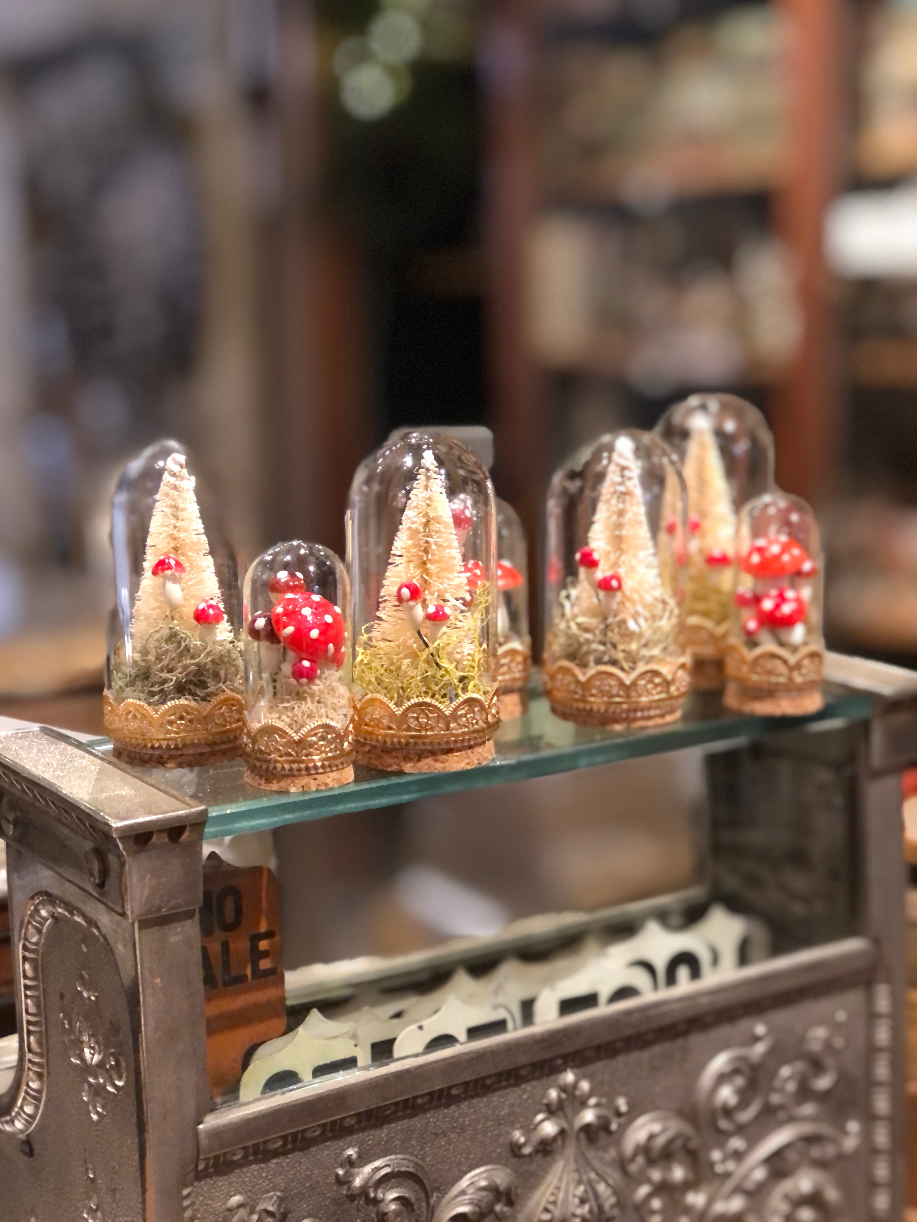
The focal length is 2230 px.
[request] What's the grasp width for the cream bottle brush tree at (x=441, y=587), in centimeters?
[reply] roughly 3.0 cm
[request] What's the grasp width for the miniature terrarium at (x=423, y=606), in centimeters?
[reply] roughly 4.2 cm
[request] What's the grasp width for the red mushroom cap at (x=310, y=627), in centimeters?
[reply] roughly 2.3 cm
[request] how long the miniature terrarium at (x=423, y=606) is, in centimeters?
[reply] roughly 9.9 cm
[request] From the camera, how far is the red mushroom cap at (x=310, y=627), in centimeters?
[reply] roughly 62.6 cm
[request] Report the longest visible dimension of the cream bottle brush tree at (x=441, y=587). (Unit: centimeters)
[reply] roughly 7.1 cm
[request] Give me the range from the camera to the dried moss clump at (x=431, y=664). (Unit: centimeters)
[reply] roughly 65.0 cm
